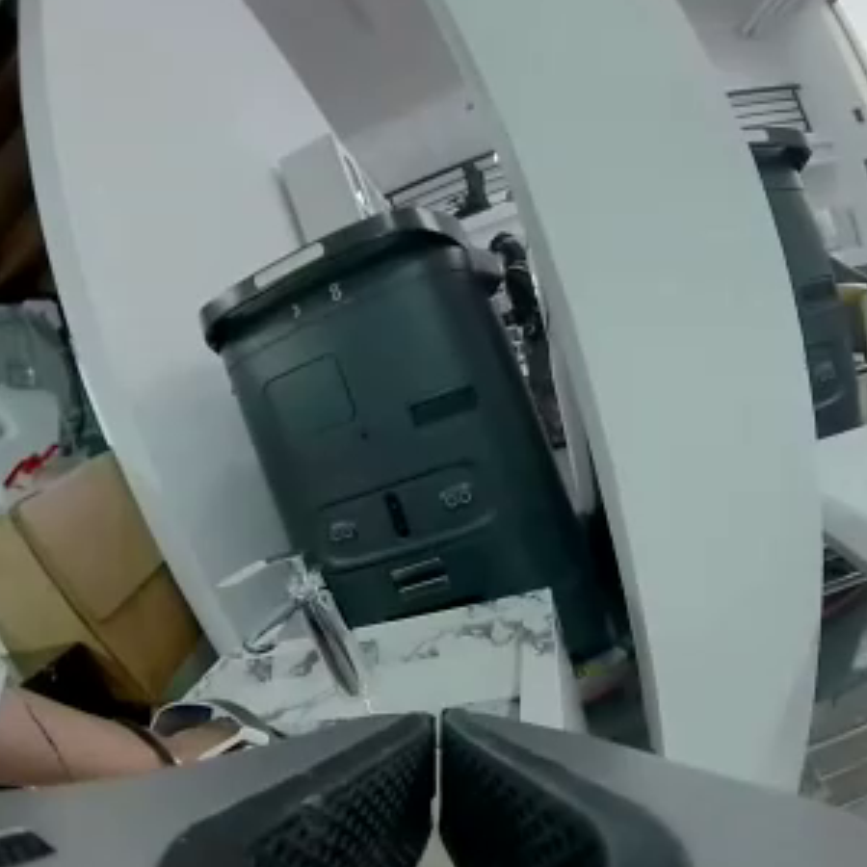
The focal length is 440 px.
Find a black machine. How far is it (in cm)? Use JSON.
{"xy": [400, 446], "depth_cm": 77.0}
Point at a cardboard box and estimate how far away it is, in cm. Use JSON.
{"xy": [79, 573], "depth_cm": 67.5}
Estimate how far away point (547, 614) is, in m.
0.411
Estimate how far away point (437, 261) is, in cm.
70.3
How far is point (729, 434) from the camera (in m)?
0.362
